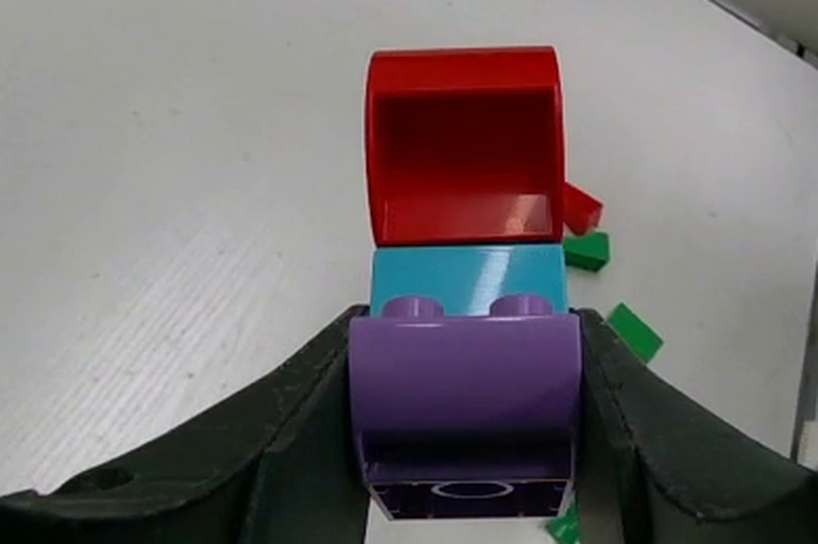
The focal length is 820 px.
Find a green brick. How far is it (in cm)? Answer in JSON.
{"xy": [651, 340], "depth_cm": 44.0}
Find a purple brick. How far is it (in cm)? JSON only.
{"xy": [465, 400], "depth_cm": 11.1}
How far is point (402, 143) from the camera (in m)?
0.135
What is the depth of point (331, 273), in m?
0.418
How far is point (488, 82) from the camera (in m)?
0.132
